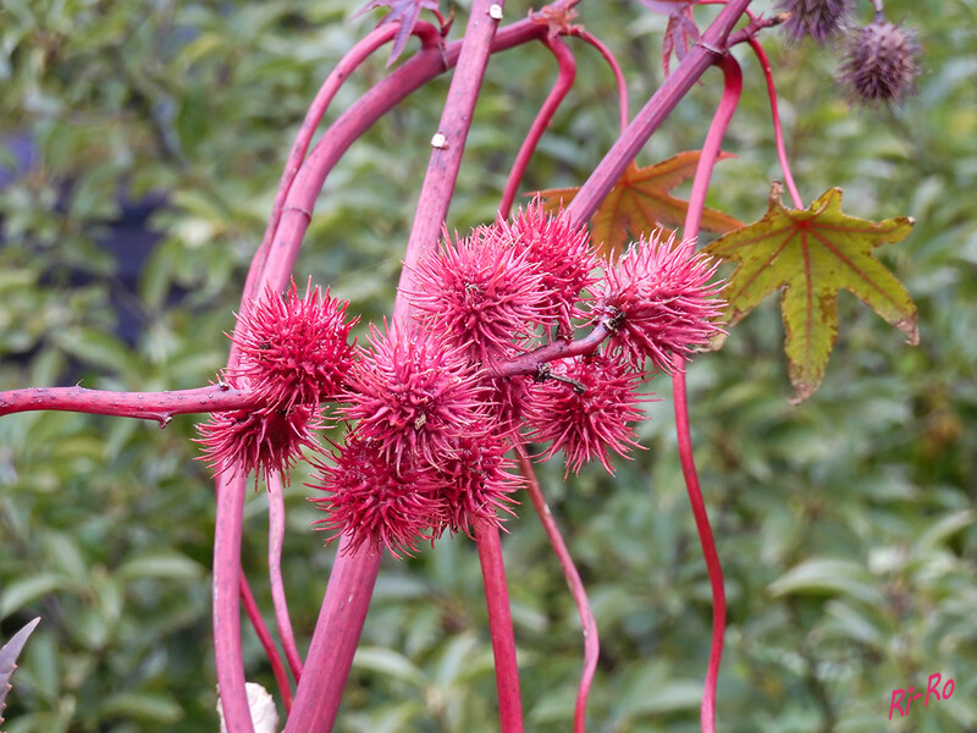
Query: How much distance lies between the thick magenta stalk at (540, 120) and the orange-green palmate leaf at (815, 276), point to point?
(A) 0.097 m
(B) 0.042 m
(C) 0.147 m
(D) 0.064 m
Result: (A)
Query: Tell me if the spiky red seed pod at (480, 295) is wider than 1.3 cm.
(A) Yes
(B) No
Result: (A)
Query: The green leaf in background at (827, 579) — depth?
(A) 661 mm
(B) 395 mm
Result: (A)
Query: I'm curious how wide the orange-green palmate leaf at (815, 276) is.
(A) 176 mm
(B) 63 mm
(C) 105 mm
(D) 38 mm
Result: (B)
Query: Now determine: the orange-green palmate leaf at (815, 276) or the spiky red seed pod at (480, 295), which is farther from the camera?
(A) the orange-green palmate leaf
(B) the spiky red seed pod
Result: (A)
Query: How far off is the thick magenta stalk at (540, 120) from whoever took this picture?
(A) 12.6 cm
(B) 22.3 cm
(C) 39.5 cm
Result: (C)
